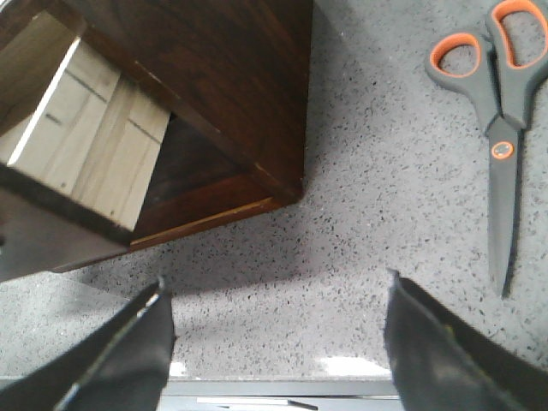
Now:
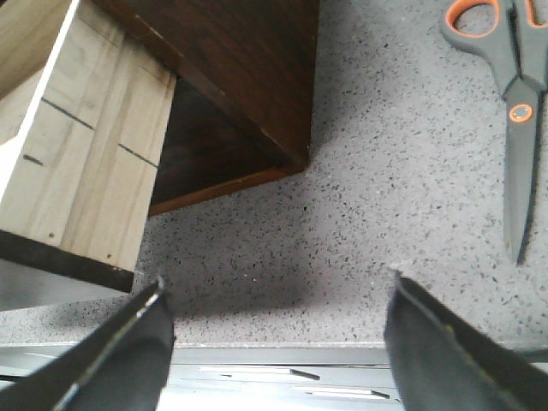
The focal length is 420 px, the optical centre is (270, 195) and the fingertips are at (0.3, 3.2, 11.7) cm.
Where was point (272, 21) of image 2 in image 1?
[266, 61]
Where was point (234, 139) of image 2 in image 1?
[228, 173]
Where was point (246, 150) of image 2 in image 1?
[241, 183]
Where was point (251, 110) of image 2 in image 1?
[245, 146]
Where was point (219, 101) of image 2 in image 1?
[214, 138]
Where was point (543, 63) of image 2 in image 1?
[522, 103]
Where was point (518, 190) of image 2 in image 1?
[501, 224]
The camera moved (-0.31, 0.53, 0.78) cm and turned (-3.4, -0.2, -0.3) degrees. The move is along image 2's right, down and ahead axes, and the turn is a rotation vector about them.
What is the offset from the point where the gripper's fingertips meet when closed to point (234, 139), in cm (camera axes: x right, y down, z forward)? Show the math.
In image 1: (228, 173)
Lens distortion: small
With the camera's turn undone = (228, 173) rotated by (3.4, 0.2, 0.3) degrees = (229, 148)
Parallax in y = 148 - 139 = 9 px, too small to triangulate
Depth ≈ 27.8 cm
Right of the camera = (x - centre x) × depth / focal length = (234 - 270) × 27.8 / 420 = -2.4 cm
Down from the camera = (y - centre y) × depth / focal length = (139 - 195) × 27.8 / 420 = -3.7 cm
From the fingertips = (right, down, depth) - fingertips = (-2.4, -3.7, 27.8) - (0.3, 3.2, 11.7) = (-2.7, -6.9, 16.1) cm
Between the fingers? no
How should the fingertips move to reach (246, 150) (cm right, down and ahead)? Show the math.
In image 1: (241, 183)
Lens distortion: small
With the camera's turn undone = (241, 183) rotated by (3.4, 0.2, 0.3) degrees = (243, 158)
Parallax in y = 158 - 150 = 8 px, too small to triangulate
Depth ≈ 28.8 cm
Right of the camera = (x - centre x) × depth / focal length = (246 - 270) × 28.8 / 420 = -1.6 cm
Down from the camera = (y - centre y) × depth / focal length = (150 - 195) × 28.8 / 420 = -3.1 cm
From the fingertips = (right, down, depth) - fingertips = (-1.6, -3.1, 28.8) - (0.3, 3.2, 11.7) = (-1.9, -6.3, 17.1) cm
Between the fingers? no
